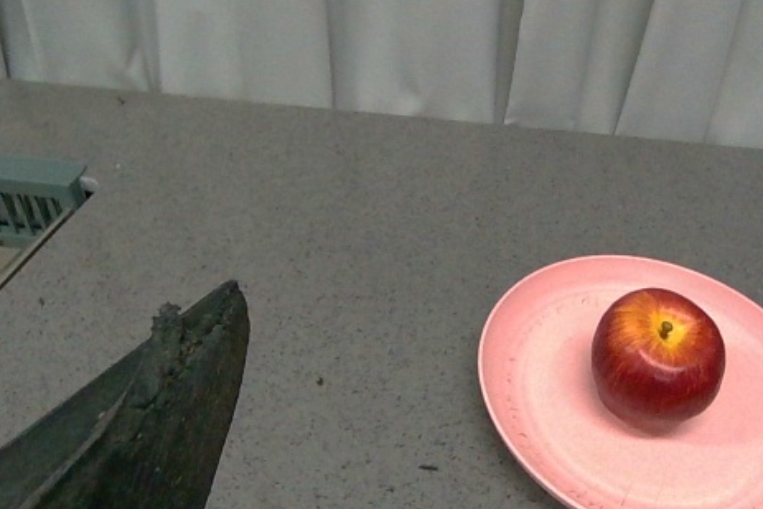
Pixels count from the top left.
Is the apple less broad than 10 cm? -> yes
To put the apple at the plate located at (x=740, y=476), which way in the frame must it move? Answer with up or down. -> down
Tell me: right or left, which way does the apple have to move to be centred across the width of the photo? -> left
